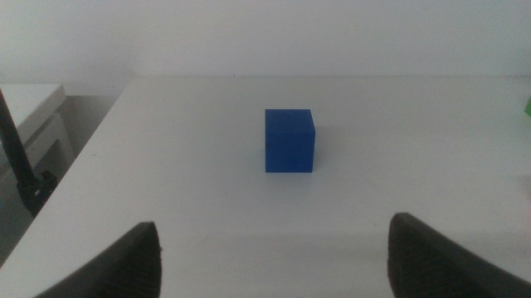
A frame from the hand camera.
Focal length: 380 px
Determine the physical width of the blue cube at column 290, row 141. (Unit: cm) Leave out the unit. 5.0
